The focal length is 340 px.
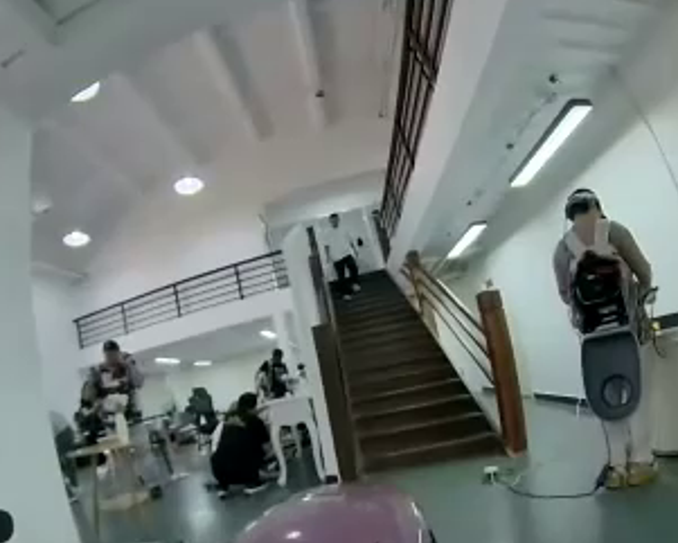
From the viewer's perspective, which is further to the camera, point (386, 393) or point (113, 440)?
point (386, 393)

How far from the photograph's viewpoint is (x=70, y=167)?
18.736ft

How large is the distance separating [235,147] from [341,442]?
287.05 inches

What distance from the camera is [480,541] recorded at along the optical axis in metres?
1.267

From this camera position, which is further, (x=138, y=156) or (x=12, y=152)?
(x=138, y=156)

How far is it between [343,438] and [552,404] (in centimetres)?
285.5

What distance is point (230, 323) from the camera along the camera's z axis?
22.105 feet

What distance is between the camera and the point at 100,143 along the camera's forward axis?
5.718 meters

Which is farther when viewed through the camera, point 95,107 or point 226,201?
point 226,201

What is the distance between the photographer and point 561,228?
340.6 centimetres

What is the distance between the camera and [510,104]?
8.372ft

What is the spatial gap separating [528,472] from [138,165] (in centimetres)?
821.3

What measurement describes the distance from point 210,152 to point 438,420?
7.219 metres

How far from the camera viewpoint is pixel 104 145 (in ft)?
19.074

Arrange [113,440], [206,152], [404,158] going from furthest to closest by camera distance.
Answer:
1. [206,152]
2. [404,158]
3. [113,440]

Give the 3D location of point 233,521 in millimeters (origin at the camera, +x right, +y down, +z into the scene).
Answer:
(-706, 1729, 1861)

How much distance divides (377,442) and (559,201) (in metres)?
2.972

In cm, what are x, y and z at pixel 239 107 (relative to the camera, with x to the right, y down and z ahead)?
(-182.0, -334.8, 670.1)

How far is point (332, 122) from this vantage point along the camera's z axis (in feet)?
25.840

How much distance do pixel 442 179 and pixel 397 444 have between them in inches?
93.58

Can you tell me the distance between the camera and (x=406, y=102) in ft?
12.660

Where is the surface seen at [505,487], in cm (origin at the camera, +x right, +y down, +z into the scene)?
(110.9, 125.0, 178.5)

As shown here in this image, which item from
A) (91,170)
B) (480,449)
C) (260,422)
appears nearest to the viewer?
(480,449)
